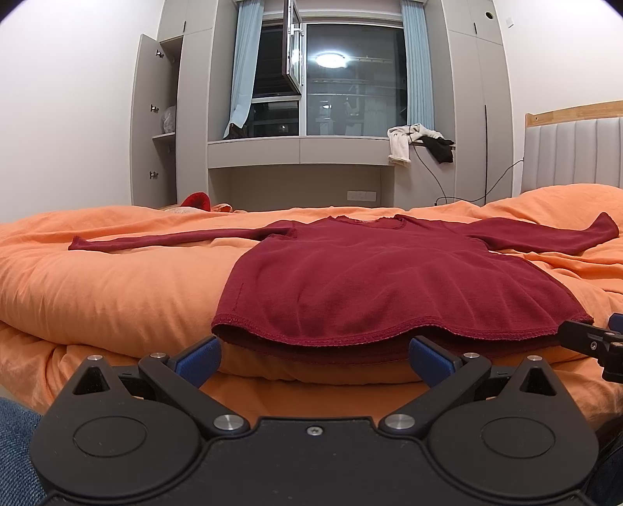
| camera range to the dark red shirt located at 373,280 | 0.28 m |
| distance camera to the orange bed located at 116,280 | 0.26 m |
| the spot at pixel 531,139/the spot at pixel 315,41 closer to camera | the spot at pixel 531,139 |
| viewer distance to the spot at pixel 244,340 | 0.22 m |
| the spot at pixel 205,71 depth value | 1.76 m |
| farther from lens, the spot at pixel 404,183 or the spot at pixel 171,190 | the spot at pixel 171,190 |
| the dark red shirt located at 373,280 / the orange bed located at 116,280 distance | 0.27 m |
| distance the spot at pixel 244,340 to the spot at pixel 404,183 | 2.02 m |
